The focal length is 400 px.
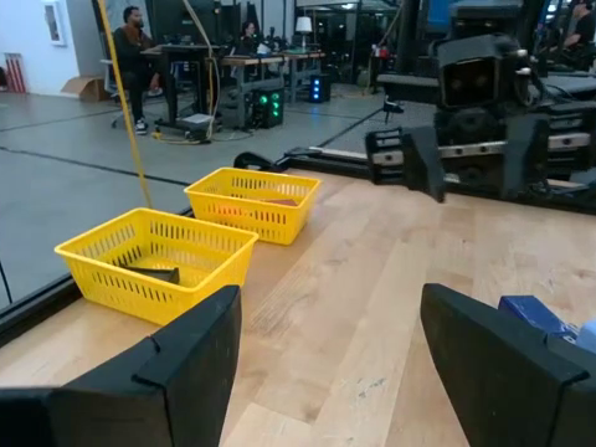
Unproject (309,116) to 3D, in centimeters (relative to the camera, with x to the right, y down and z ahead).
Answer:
(15.1, -138.2, 520.9)

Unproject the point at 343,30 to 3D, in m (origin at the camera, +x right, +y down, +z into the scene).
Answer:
(0.567, -2.416, 5.056)

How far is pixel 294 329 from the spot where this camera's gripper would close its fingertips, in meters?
0.252

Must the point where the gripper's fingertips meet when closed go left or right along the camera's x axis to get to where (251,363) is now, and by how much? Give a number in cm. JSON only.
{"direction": "left", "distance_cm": 4.5}

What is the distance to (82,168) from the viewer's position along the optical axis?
3.405 m

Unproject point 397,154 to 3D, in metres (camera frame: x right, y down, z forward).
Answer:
(0.092, -0.063, 0.371)

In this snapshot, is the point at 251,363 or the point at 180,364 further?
the point at 251,363

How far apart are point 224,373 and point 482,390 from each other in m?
0.053

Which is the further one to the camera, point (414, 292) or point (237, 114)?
point (237, 114)

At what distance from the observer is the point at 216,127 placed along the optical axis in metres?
4.828

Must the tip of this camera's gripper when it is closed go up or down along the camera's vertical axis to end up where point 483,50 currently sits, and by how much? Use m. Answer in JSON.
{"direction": "up", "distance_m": 0.158}

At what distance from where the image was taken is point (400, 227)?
21.72 inches

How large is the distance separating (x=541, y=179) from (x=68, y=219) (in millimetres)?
2723

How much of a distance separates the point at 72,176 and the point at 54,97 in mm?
3640

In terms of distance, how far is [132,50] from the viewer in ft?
13.395

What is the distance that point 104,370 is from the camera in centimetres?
6.2

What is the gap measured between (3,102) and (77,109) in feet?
3.554

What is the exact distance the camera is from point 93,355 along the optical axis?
0.312 metres

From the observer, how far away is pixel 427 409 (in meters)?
0.277

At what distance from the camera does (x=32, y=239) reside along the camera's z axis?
2.240 m

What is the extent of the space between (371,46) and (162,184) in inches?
139.74

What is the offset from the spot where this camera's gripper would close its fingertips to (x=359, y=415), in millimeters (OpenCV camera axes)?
(33, 110, 161)

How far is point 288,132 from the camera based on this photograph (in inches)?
181.89

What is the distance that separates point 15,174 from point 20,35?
3.554m

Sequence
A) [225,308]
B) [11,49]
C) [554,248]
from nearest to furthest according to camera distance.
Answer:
[225,308] < [554,248] < [11,49]

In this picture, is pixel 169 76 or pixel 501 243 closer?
pixel 501 243

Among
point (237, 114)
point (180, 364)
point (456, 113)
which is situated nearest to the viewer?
point (180, 364)
